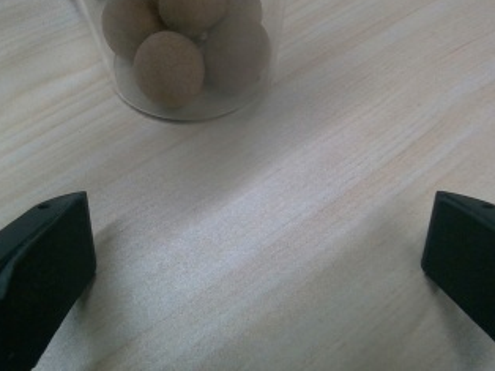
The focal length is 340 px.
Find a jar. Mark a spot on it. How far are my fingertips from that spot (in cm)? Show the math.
Where the fingertips would meet: at (253, 204), depth ~ 11.4 cm
Jar: at (188, 43), depth ~ 9.6 cm
Ahead = object depth - fingertip depth = 9.6 - 11.4 = -1.8 cm
Right of the fingertips ~ -2.0 cm
Down from the fingertips ~ -4.6 cm
Straight-line distance = sqrt(ahead**2 + right**2 + down**2) = sqrt((-1.8)**2 + (-2.0)**2 + (-4.6)**2) = 5.3 cm
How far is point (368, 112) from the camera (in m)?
0.124
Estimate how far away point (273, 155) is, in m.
0.116
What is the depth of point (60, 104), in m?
0.126
